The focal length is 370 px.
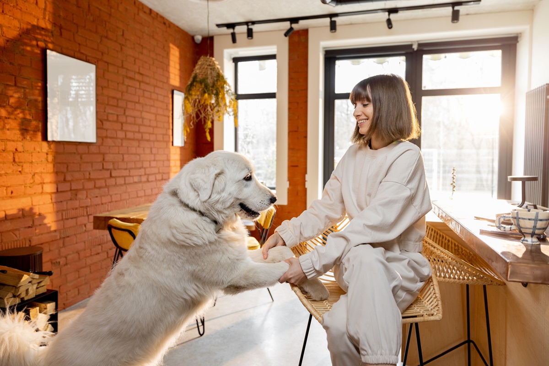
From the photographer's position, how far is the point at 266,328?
9.96 feet

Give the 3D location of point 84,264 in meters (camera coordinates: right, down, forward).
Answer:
(-1.85, 0.79, 3.61)

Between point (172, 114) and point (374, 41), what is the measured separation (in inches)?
116

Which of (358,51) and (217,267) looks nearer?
(217,267)

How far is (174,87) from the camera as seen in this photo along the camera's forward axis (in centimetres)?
516

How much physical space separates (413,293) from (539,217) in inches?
21.1

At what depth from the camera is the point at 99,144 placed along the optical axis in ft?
12.2

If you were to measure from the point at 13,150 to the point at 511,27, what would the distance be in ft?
17.7

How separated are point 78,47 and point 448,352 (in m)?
3.88

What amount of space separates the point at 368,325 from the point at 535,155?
3.68 m

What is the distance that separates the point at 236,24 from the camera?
201 inches

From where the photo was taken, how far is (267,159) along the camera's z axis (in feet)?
18.8

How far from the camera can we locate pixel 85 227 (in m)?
3.59

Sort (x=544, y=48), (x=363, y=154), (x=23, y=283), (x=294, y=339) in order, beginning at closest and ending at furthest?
(x=363, y=154) < (x=23, y=283) < (x=294, y=339) < (x=544, y=48)

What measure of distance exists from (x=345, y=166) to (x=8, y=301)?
2.10 meters

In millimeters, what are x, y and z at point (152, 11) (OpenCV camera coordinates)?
(-1514, -2133, 4617)

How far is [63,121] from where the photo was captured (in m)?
3.27

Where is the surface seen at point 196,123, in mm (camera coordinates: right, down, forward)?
(-1203, -914, 5734)

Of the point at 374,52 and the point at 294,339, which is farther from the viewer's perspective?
the point at 374,52

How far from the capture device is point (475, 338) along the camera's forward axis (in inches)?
89.2

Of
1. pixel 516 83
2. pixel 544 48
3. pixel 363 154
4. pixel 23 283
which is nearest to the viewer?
pixel 363 154

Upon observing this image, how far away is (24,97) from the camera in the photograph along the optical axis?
2.94 metres

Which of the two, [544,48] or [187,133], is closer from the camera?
[544,48]
